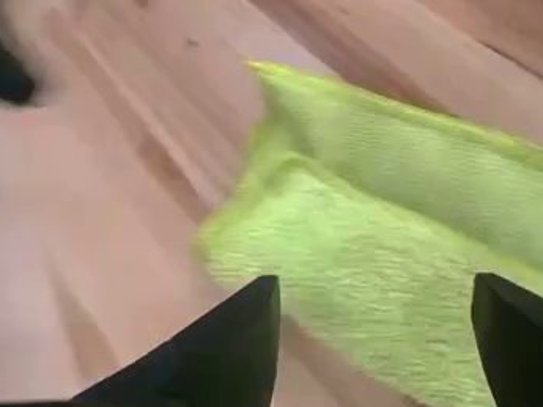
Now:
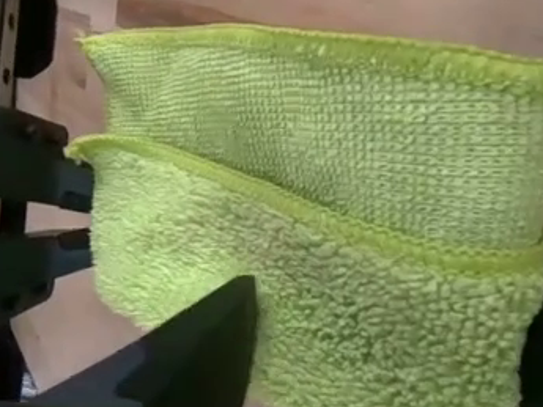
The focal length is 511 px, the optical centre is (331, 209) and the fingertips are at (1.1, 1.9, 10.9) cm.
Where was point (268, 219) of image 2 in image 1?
[480, 266]
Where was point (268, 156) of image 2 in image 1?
[482, 223]
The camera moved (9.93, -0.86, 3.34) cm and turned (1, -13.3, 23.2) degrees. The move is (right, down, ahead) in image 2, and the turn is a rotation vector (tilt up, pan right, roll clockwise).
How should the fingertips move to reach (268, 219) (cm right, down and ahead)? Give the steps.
In image 1: (480, 266)
Lens distortion: small
With the camera's turn undone = (480, 266) rotated by (-1, 13.3, -23.2) degrees = (632, 186)
Shift in x = 632 - 268 = 364 px
Pixels from centre = 632 - 331 = 301 px
Depth = (focal length * move right - pixels from centre * move ahead) / shift = (511 * 9.93 - 301 * 3.34) / 364 = (5074.23 - 1005.34) / 364 = 4068.89 / 364 = 11.2 cm
Right of the camera = (x - centre x) * depth / focal length = (268 - 331) * 11.2 / 511 = -1.4 cm
Down from the camera = (y - centre y) * depth / focal length = (219 - 209) * 11.2 / 511 = 0.2 cm
Offset = (right, down, depth) - fingertips = (-1.4, 0.2, 11.2) - (1.1, 1.9, 10.9) = (-2.5, -1.7, 0.3) cm
Between the fingers? maybe
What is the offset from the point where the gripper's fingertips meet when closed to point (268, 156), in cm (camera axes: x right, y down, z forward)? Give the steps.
In image 1: (482, 223)
Lens distortion: small
With the camera's turn undone = (482, 223) rotated by (-1, 13.3, -23.2) degrees = (614, 141)
Shift in x = 614 - 268 = 346 px
Pixels from centre = 614 - 331 = 283 px
Depth = (focal length * move right - pixels from centre * move ahead) / shift = (511 * 9.93 - 283 * 3.34) / 346 = (5074.23 - 945.22) / 346 = 4129.01 / 346 = 11.9 cm
Right of the camera = (x - centre x) * depth / focal length = (268 - 331) * 11.9 / 511 = -1.5 cm
Down from the camera = (y - centre y) * depth / focal length = (156 - 209) * 11.9 / 511 = -1.2 cm
Offset = (right, down, depth) - fingertips = (-1.5, -1.2, 11.9) - (1.1, 1.9, 10.9) = (-2.6, -3.1, 1.0) cm
Between the fingers? no
